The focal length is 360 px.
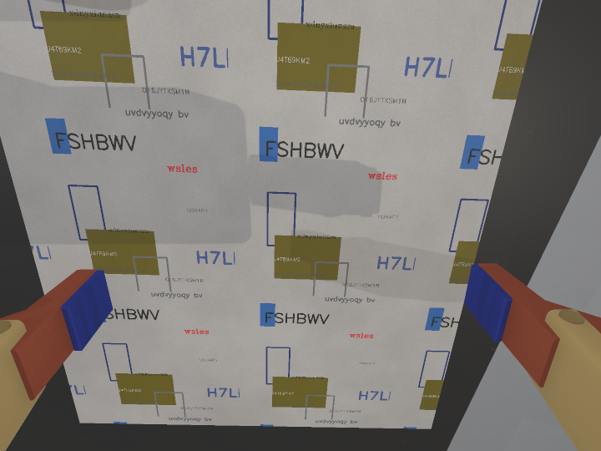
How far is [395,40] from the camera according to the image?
136 millimetres

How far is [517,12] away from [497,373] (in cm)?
151.4

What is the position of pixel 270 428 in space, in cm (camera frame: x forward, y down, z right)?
(21.7, 12.3, -1.8)

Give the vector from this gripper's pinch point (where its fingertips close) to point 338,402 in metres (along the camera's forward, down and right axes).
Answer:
(0.102, 0.085, 0.025)

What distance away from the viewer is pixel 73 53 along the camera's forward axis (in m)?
0.136

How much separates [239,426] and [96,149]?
6.80 inches

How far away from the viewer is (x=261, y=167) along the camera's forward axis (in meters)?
0.154

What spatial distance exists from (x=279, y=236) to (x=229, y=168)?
0.038 meters

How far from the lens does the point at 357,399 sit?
0.208 metres

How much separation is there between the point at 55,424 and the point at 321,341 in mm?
168

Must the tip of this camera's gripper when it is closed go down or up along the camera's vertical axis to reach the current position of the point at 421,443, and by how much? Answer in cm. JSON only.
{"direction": "down", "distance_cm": 11.7}

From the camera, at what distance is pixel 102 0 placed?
5.11 inches

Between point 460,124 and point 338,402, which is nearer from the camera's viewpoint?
point 460,124

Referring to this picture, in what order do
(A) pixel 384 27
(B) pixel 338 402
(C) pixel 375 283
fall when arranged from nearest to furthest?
(A) pixel 384 27
(C) pixel 375 283
(B) pixel 338 402

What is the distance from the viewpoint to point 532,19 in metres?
0.134

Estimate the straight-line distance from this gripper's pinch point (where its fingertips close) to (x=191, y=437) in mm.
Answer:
170

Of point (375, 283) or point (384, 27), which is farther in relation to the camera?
point (375, 283)

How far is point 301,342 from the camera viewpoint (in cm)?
19.1

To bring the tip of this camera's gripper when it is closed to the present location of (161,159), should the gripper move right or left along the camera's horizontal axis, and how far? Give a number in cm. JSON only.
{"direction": "left", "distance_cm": 5.6}

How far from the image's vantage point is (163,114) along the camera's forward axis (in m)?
0.145

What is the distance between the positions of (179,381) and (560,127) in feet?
0.733

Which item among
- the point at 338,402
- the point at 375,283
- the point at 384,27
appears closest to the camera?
the point at 384,27

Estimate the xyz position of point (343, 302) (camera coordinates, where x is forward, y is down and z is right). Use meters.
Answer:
(0.182, 0.039, 0.022)

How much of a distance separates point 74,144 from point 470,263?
7.30 inches

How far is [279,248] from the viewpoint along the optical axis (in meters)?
0.169

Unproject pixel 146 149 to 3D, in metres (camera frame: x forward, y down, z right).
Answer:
(0.151, -0.032, -0.065)
